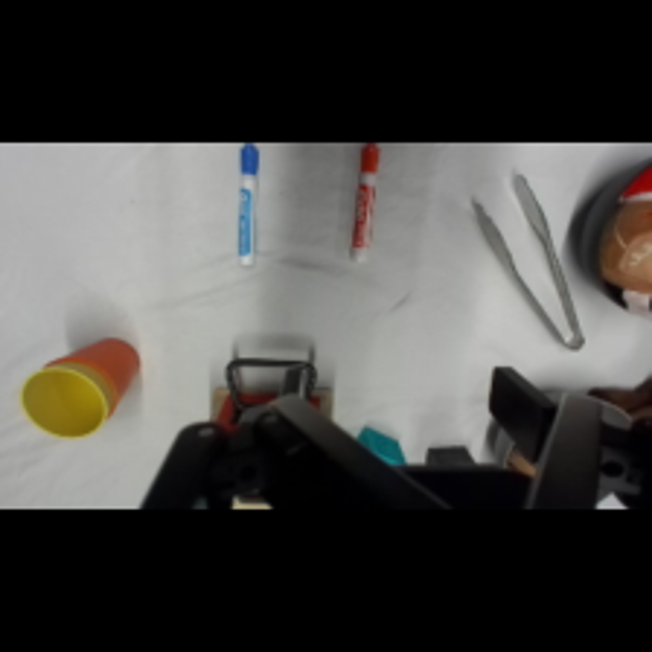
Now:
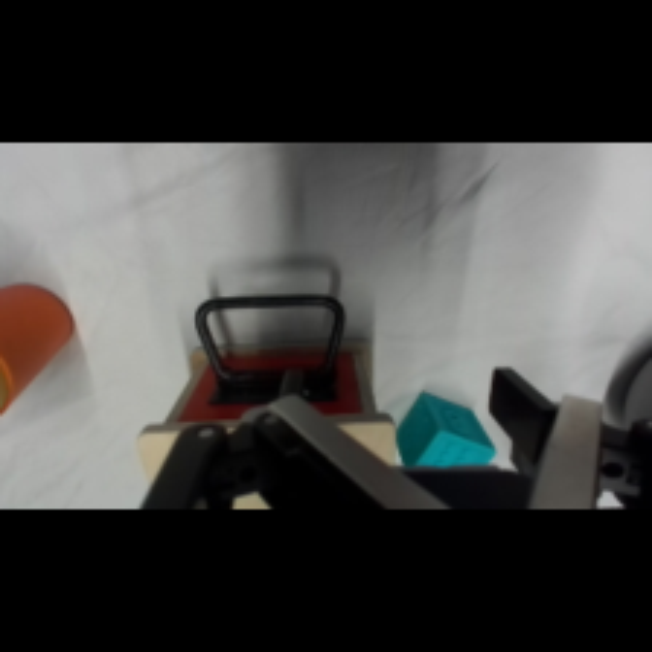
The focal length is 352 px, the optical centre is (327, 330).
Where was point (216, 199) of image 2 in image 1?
[245, 299]
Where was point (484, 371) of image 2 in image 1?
[406, 414]
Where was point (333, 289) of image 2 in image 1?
[310, 358]
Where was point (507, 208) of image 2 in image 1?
[417, 316]
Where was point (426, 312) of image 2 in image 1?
[368, 374]
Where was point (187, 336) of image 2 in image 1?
[213, 378]
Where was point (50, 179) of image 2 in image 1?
[147, 280]
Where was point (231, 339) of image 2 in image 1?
[241, 382]
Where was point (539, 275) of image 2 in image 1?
[438, 356]
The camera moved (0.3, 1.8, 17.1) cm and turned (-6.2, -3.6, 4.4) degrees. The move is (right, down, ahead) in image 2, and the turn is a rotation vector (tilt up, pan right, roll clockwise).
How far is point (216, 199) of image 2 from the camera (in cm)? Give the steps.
In image 1: (245, 299)
Lens distortion: small
Corrected for the turn = (245, 299) rotated by (6.2, 3.6, -4.4) degrees = (263, 266)
Disparity in y = 266 - 199 = 67 px
Pixels from centre = 266 - 330 = -64 px
Depth = (focal length × move down - pixels from centre × move ahead) / disparity = (352 × 1.8 - (-64) × 17.1) / 67 = (633.6 - (-1094.4)) / 67 = 1728 / 67 = 25.8 cm
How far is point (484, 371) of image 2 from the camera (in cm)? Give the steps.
In image 1: (406, 414)
Lens distortion: small
Corrected for the turn = (406, 414) rotated by (6.2, 3.6, -4.4) degrees = (433, 369)
Disparity in x = 433 - 484 = -51 px
Pixels from centre = 433 - 327 = 106 px
Depth = (focal length × move right - pixels from centre × move ahead) / disparity = (352 × 0.3 - 106 × 17.1) / (-51) = (105.6 - 1812.6) / (-51) = -1707 / (-51) = 33.5 cm
